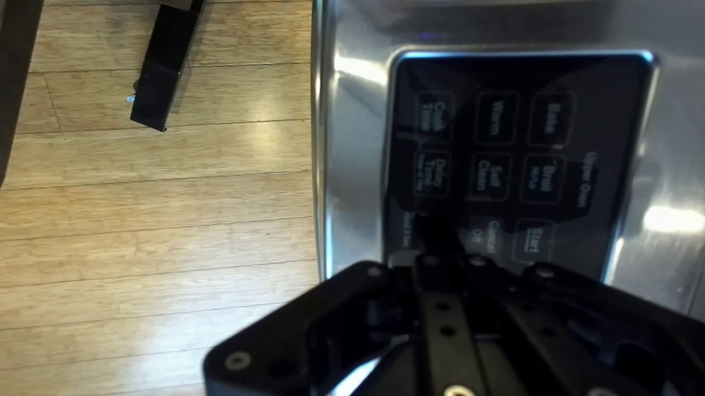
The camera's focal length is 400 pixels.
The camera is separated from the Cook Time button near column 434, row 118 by 0.159 metres.
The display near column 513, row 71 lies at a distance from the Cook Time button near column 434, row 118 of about 0.032 metres.
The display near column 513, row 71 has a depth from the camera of 0.148 metres.
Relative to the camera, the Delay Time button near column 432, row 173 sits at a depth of 0.167 metres.
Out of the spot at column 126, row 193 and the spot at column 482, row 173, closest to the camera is the spot at column 482, row 173.
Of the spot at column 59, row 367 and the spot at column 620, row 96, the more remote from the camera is the spot at column 59, row 367.
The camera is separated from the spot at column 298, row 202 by 1.112 metres.
